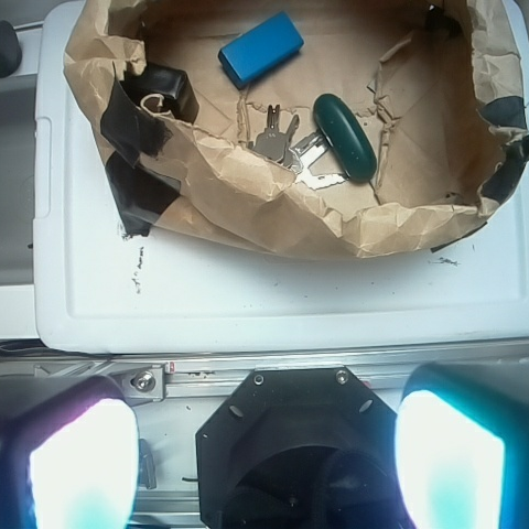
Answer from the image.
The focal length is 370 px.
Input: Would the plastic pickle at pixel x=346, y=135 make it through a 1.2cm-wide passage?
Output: no
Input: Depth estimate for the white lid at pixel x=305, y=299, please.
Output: 28cm
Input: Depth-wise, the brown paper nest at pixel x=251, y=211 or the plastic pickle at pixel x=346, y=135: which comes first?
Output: the brown paper nest
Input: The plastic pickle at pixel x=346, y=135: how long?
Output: 7cm
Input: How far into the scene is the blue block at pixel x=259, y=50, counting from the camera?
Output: 27cm
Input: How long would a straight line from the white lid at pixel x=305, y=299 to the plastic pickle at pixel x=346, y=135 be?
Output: 13cm
